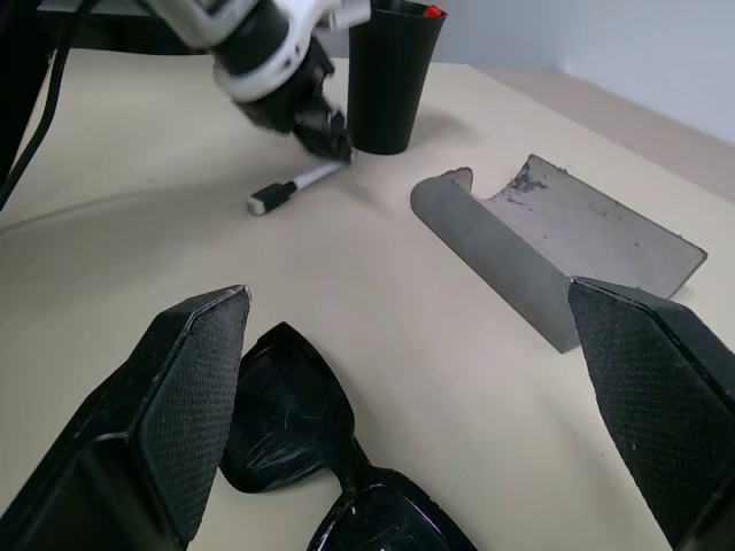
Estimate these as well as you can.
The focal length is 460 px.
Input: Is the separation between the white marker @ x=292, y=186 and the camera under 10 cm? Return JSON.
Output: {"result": false}
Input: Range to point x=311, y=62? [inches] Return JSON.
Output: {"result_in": 11.2}
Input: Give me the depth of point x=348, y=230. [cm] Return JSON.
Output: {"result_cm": 32.1}
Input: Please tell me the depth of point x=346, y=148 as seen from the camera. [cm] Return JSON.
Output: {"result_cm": 35.0}
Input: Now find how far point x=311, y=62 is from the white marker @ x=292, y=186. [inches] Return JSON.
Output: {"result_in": 3.5}
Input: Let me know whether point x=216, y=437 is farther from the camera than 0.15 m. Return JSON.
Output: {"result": false}
